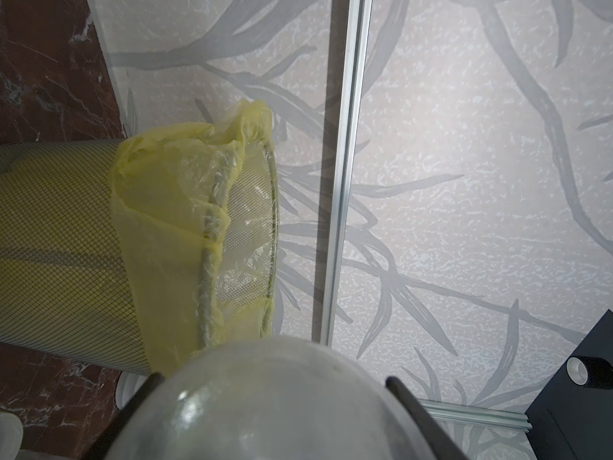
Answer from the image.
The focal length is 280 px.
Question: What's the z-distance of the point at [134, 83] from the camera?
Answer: 0.468 meters

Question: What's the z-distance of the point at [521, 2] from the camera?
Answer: 0.393 meters

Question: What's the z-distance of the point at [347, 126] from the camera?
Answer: 0.451 meters

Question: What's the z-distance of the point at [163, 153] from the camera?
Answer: 0.186 meters

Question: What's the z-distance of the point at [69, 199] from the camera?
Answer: 0.212 meters

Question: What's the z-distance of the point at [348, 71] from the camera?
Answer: 0.407 meters

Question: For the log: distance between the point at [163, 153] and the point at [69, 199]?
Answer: 0.099 meters

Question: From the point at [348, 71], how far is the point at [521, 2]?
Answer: 0.231 meters

